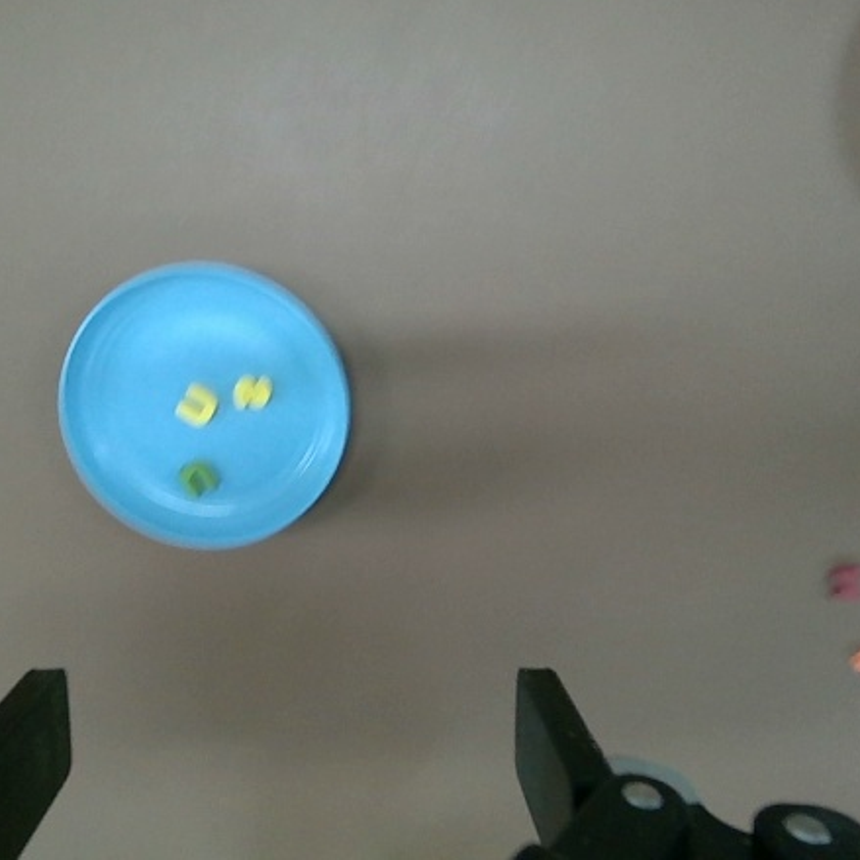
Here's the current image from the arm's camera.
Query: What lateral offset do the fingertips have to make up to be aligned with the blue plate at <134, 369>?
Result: left 0.137m
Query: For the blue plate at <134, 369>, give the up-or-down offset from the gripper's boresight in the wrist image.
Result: up 0.050m
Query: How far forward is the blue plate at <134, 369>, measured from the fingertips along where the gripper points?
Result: around 0.375m
